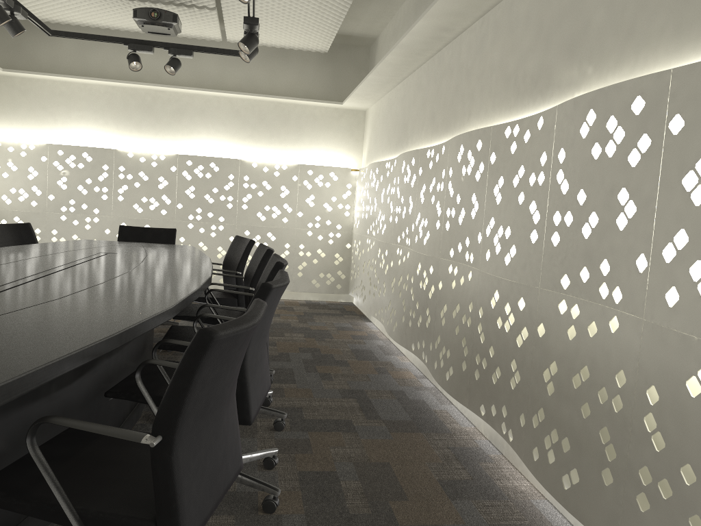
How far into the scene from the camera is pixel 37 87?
19.1ft

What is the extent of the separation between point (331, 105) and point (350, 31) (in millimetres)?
732

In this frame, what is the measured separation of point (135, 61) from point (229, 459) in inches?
145

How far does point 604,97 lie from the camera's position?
182 centimetres

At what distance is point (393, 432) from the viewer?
276 centimetres

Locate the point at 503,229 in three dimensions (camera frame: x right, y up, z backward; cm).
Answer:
(63, 14, -252)

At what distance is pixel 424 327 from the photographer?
3.61 metres

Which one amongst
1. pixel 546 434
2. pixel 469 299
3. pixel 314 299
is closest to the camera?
pixel 546 434

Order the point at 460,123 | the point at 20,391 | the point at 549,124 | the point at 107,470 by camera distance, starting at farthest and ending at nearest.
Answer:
the point at 460,123 → the point at 549,124 → the point at 107,470 → the point at 20,391

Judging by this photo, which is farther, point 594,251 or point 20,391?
point 594,251

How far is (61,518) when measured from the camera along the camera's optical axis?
3.87 feet

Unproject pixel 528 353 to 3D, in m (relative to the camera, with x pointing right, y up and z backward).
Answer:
(0.66, -0.34, -2.26)

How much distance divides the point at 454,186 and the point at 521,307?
0.92 m

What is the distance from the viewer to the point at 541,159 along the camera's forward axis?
2.38 metres

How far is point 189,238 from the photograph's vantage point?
6.05 metres

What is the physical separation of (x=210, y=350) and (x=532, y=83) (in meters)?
1.93

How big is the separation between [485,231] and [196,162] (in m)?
3.95

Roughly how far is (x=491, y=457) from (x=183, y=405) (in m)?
1.76

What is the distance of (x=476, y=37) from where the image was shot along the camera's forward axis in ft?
10.4

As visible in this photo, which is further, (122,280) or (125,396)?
(122,280)

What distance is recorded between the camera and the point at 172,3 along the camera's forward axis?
4.79 metres

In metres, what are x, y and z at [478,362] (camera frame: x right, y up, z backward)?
(0.62, -0.48, -2.91)

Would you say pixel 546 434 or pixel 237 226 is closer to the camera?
pixel 546 434
